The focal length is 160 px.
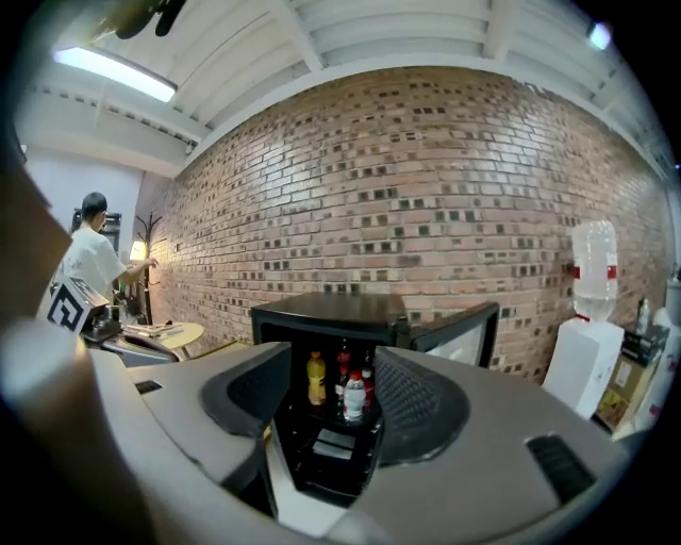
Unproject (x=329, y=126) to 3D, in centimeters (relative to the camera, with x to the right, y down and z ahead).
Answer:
(-4.6, -81.2, 75.7)

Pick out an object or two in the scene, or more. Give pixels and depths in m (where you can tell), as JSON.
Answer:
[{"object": "door", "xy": [461, 332]}, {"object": "fridge", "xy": [341, 320], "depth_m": 0.307}]

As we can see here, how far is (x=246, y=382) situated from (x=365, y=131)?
3.303 feet

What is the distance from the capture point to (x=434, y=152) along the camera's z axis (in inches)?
23.21

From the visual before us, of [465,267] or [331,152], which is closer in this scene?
[465,267]

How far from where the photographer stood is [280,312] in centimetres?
35.9

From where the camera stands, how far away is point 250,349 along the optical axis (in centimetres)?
7.4

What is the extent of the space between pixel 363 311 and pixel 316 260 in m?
0.464

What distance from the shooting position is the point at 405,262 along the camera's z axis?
648 mm

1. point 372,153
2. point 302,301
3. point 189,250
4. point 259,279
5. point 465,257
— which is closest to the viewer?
point 302,301

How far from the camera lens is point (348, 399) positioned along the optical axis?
40.1 cm

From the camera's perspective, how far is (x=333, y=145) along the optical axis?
75.0 centimetres

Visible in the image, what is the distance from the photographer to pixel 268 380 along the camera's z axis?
0.219 feet

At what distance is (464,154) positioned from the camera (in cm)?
54.2

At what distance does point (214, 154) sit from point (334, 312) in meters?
1.860

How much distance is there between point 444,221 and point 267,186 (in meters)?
0.981

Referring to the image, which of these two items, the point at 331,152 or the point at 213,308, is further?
the point at 213,308

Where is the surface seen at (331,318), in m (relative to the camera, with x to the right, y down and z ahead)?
(-0.012, 0.107, 0.315)
